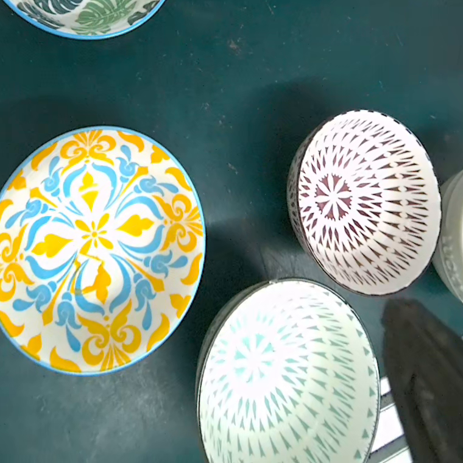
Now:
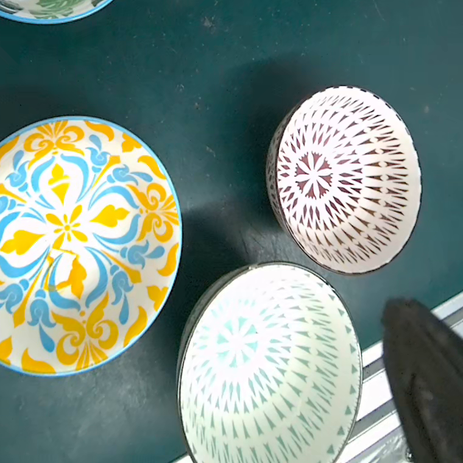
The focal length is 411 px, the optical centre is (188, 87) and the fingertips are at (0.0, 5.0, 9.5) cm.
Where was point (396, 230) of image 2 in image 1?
[415, 255]
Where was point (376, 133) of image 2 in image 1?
[396, 158]
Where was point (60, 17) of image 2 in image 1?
[98, 34]
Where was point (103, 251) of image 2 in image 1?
[127, 260]
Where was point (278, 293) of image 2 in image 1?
[296, 312]
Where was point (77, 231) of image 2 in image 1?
[104, 238]
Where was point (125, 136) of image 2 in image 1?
[155, 147]
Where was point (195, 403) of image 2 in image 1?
[212, 416]
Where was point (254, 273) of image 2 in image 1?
[273, 289]
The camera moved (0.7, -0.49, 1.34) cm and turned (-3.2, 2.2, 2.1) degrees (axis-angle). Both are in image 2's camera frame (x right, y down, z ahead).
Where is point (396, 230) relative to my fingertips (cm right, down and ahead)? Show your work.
Same point in image 1: (415, 255)
Lens distortion: small, but non-square pixels can throw off triangulation
Estimated depth ≈ 27.4 cm
Right of the camera ≈ 13.9 cm
Down from the camera ≈ 8.9 cm
Offset = (right, down, depth) - fingertips = (13.9, 8.9, 27.4) - (0.0, 5.0, 9.5) = (13.9, 3.9, 17.9) cm
Between the fingers? no
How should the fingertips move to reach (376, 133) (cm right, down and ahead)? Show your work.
Same point in image 1: (396, 158)
Lens distortion: small
Corrected for the turn = (396, 158) rotated by (3.2, -2.2, -2.1) degrees = (377, 126)
Disparity in y = 126 - 133 = -7 px, too small to triangulate
Estimated depth ≈ 29.6 cm
Right of the camera ≈ 13.6 cm
Down from the camera ≈ 3.1 cm
Offset = (right, down, depth) - fingertips = (13.6, 3.1, 29.6) - (0.0, 5.0, 9.5) = (13.6, -1.9, 20.1) cm
Between the fingers? no
